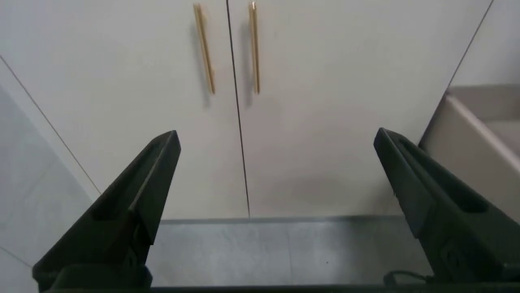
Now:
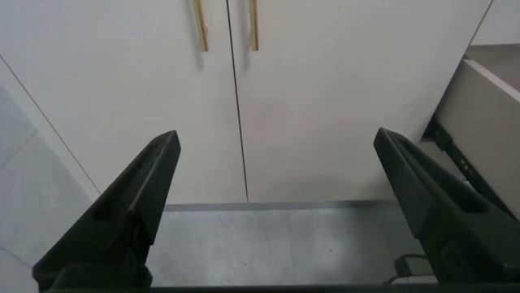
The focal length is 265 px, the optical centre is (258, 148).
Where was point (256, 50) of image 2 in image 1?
[258, 90]
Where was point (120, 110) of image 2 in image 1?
[134, 139]
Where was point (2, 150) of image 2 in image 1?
[28, 177]
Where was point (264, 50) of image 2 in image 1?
[265, 90]
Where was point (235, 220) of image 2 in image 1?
[237, 232]
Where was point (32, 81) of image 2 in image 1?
[55, 115]
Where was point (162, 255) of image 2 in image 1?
[168, 266]
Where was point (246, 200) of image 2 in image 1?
[248, 215]
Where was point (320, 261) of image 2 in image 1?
[317, 273]
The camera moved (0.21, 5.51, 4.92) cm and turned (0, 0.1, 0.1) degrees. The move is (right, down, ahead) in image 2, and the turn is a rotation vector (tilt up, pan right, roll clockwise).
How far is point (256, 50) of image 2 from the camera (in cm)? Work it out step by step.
Same point in image 1: (258, 90)
Lens distortion: small
With the camera's turn undone = (258, 90) rotated by (0, -0.1, -0.1) degrees = (257, 90)
Shift in y = 90 - 50 = 40 px
Pixels from centre = 90 - 148 = -58 px
Depth = (focal length * move down - pixels from centre * move ahead) / shift = (265 * 5.51 - (-58) * 4.92) / 40 = (1460.15 - (-285.36)) / 40 = 1745.51 / 40 = 43.6 cm
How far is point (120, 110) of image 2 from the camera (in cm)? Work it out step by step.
Same point in image 1: (134, 139)
Lens distortion: small
With the camera's turn undone = (134, 139) rotated by (0, -0.1, -0.1) degrees = (133, 139)
Shift in y = 139 - 110 = 29 px
Pixels from centre = 139 - 148 = -9 px
Depth = (focal length * move down - pixels from centre * move ahead) / shift = (265 * 5.51 - (-9) * 4.92) / 29 = (1460.15 - (-44.28)) / 29 = 1504.43 / 29 = 51.9 cm
